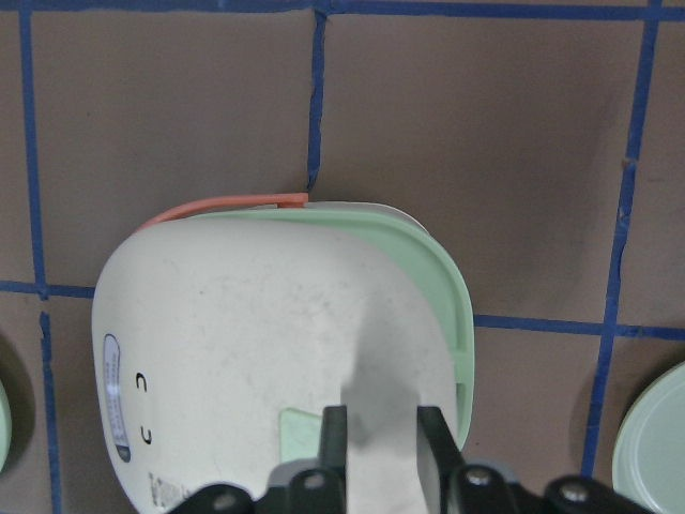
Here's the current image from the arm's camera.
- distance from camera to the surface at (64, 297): 43.9 cm
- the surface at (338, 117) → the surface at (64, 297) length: 29.0 cm
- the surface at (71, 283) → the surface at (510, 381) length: 38.9 cm
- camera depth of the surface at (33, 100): 41.3 cm
